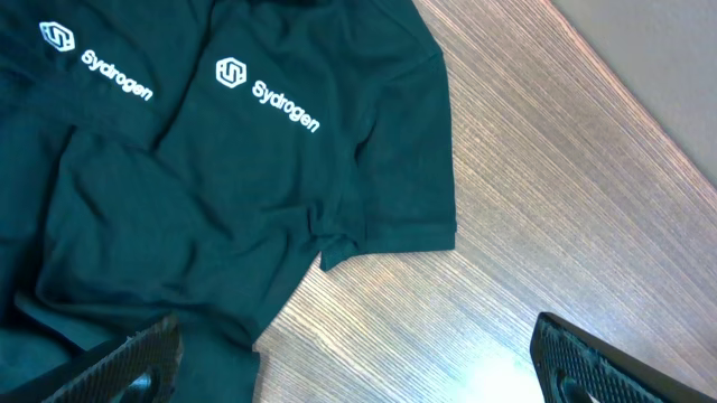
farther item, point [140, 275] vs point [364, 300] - Point [364, 300]
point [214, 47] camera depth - 276 mm
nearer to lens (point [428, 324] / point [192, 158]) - Point [192, 158]
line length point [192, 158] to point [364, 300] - 177 mm
